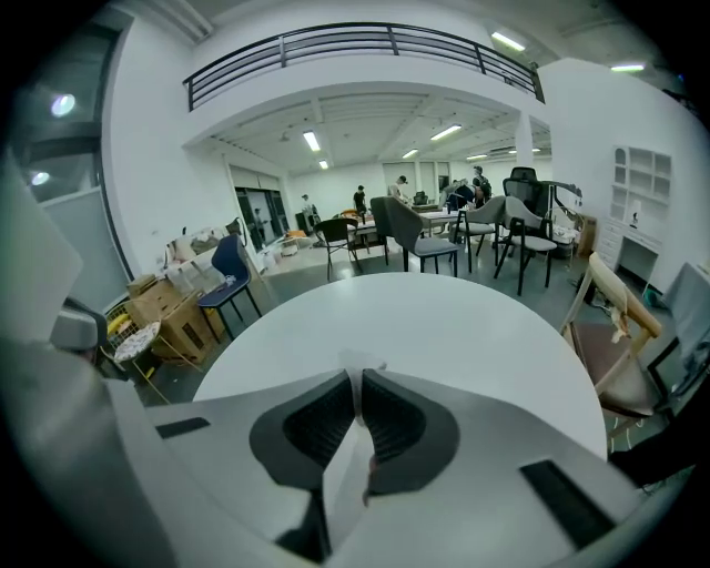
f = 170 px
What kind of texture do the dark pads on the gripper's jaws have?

Ridged or ribbed

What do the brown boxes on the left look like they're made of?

Cardboard

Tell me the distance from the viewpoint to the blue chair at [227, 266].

131 cm

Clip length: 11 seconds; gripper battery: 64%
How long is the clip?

11 seconds

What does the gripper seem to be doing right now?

Holding a thin, whitish item over the table

